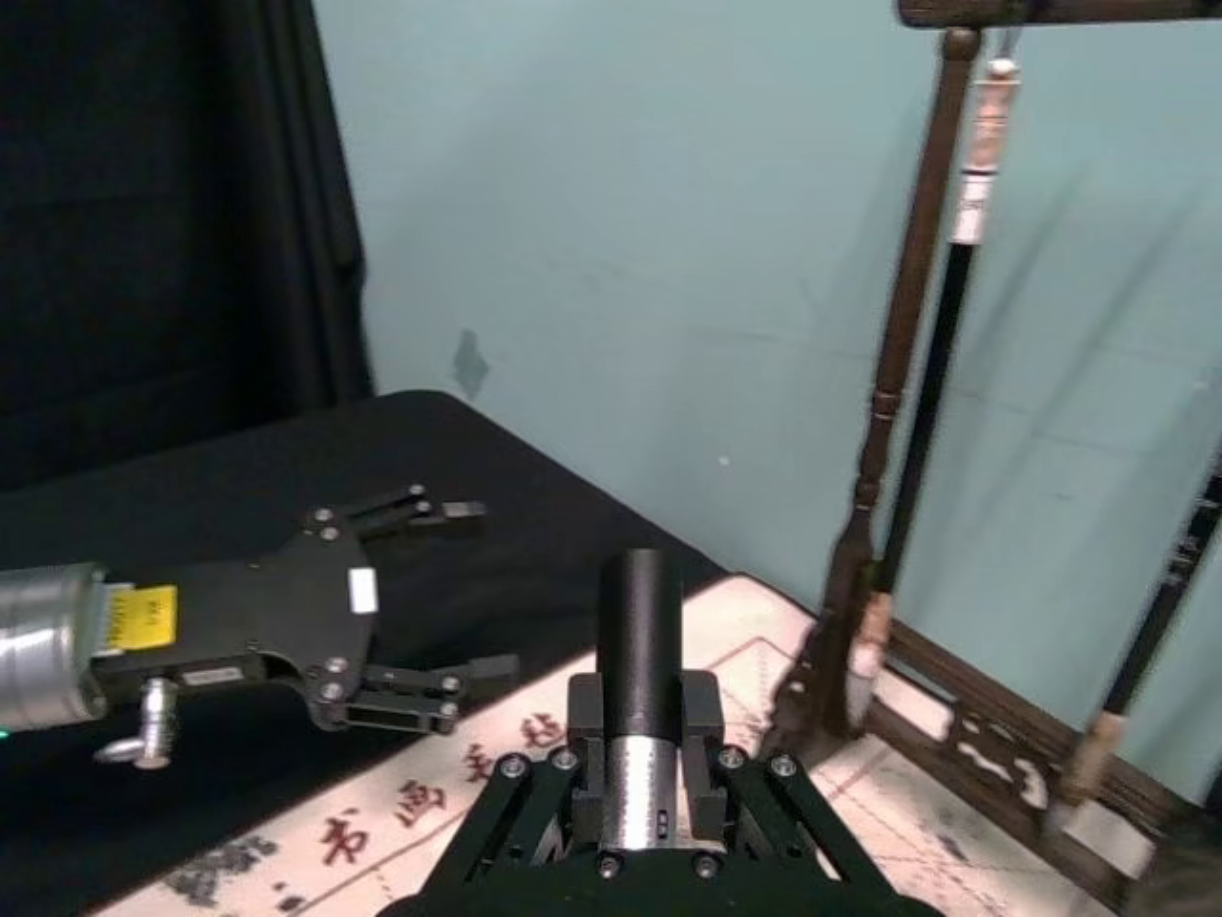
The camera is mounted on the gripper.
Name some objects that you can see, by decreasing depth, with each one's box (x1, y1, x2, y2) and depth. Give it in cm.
black curtain: [0, 0, 372, 489]; 75.8 cm
white calligraphy mat: [99, 577, 1077, 917]; 33.6 cm
calligraphy brush: [1043, 445, 1222, 837]; 24.7 cm
calligraphy brush: [846, 27, 1022, 728]; 20.2 cm

